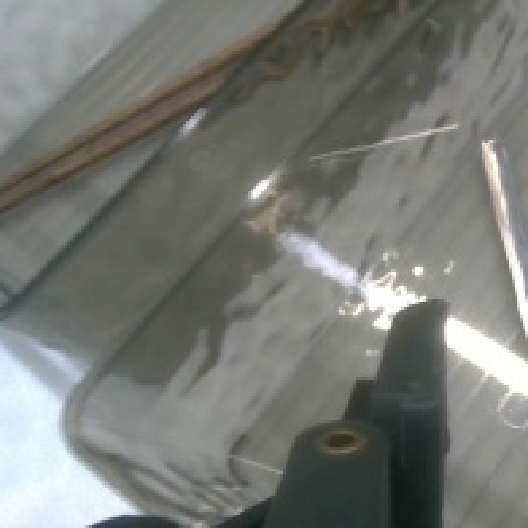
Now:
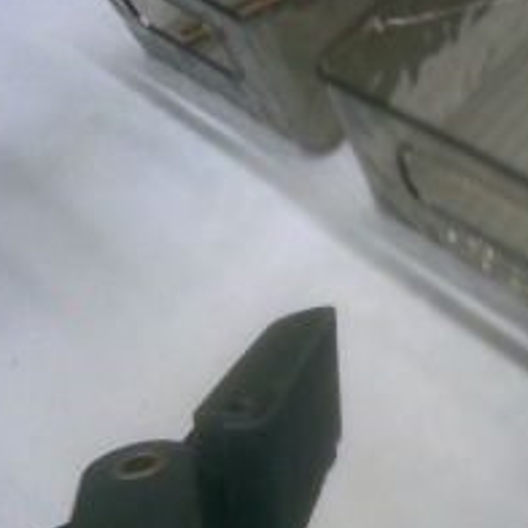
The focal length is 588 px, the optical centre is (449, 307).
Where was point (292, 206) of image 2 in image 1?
hidden
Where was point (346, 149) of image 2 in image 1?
hidden
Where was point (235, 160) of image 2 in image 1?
[52, 391]
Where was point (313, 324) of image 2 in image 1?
on the gripper
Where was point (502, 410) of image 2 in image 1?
out of view
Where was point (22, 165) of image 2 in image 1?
out of view
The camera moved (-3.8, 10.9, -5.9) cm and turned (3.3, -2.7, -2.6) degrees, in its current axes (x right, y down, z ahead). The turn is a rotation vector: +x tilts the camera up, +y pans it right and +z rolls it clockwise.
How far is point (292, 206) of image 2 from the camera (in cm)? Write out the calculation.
Same point in image 1: hidden, so can't triangulate
Depth ≈ 26.7 cm
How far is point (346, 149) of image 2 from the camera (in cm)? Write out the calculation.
Same point in image 1: hidden, so can't triangulate
Depth ≈ 27.7 cm
